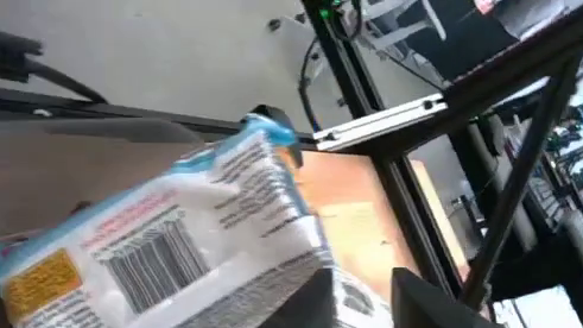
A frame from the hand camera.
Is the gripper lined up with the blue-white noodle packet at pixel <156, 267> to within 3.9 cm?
no
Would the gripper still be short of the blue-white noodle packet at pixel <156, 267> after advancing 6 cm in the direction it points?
no
